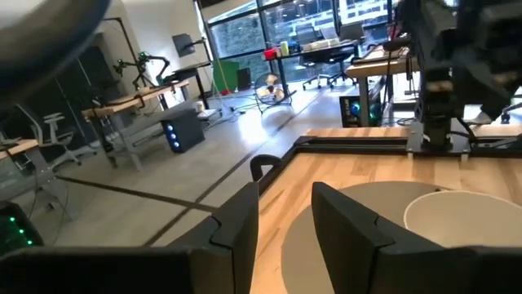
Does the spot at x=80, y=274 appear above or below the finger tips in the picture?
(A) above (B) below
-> B
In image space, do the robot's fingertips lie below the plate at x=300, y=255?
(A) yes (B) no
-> B
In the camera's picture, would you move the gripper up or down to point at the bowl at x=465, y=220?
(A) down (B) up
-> A
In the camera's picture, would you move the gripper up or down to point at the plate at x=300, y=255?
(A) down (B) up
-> A
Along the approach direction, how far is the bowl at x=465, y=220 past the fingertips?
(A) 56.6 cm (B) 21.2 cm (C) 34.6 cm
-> B
